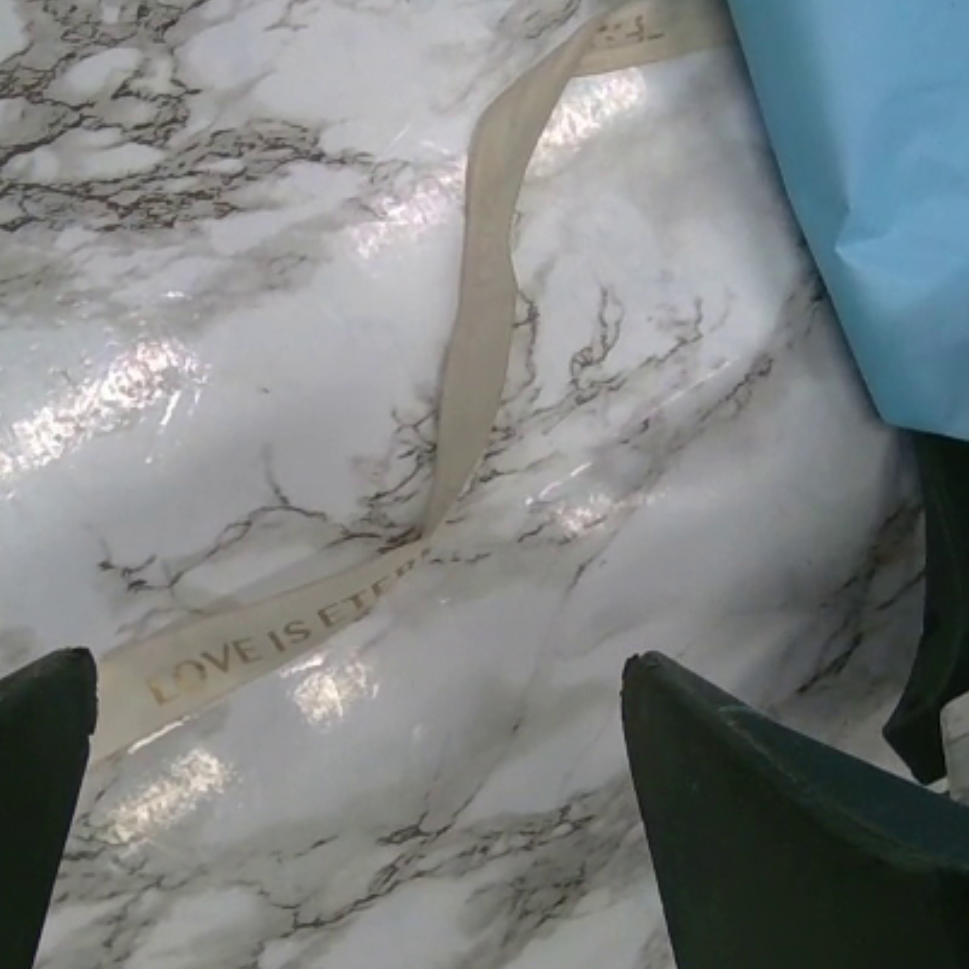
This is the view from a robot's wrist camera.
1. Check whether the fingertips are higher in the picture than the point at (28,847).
Yes.
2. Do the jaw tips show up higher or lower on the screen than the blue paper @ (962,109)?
Lower.
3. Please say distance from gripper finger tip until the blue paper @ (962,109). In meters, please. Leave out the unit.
0.251
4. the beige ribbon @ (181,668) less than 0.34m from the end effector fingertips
Yes.
